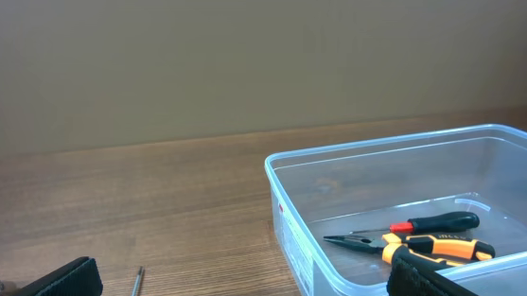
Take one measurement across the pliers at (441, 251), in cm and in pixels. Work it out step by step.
Physical size ~ 13.7 cm
Edge pixels: (354, 250), (495, 252)
Size in pixels = sqrt((495 - 354)**2 + (252 - 250)**2) = 141 px
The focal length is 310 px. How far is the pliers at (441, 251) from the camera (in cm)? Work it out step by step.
Depth = focal length * physical size / size in pixels = 310 * 13.7 / 141 = 30.1 cm
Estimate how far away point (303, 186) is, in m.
0.355
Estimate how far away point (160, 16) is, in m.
0.510
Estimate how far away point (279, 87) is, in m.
0.602
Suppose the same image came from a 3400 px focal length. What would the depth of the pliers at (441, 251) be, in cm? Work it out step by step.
Depth = focal length * physical size / size in pixels = 3400 * 13.7 / 141 = 330.4 cm
